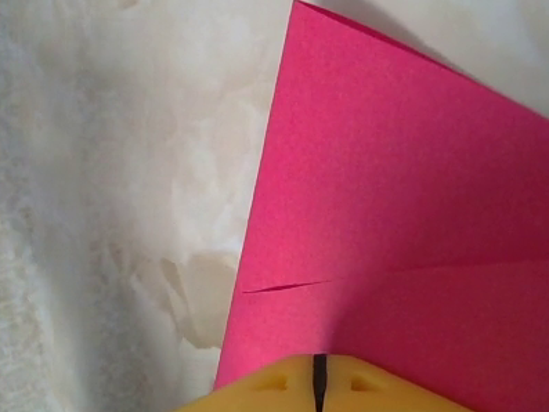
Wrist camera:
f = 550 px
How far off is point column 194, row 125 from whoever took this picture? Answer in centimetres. 12.2cm
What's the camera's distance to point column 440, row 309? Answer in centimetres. 7.3cm
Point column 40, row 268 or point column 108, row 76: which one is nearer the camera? Point column 108, row 76
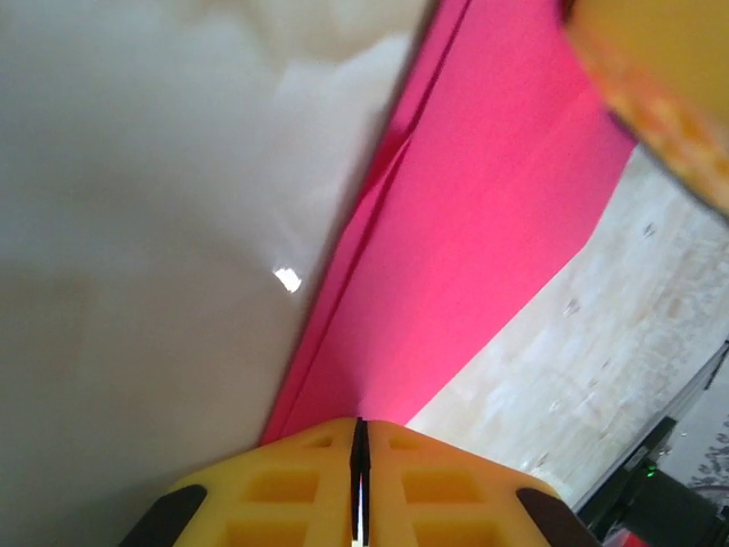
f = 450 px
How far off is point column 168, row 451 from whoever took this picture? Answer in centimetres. 6.6cm
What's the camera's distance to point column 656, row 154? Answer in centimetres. 10.6cm
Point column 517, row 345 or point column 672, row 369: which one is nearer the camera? Point column 517, row 345
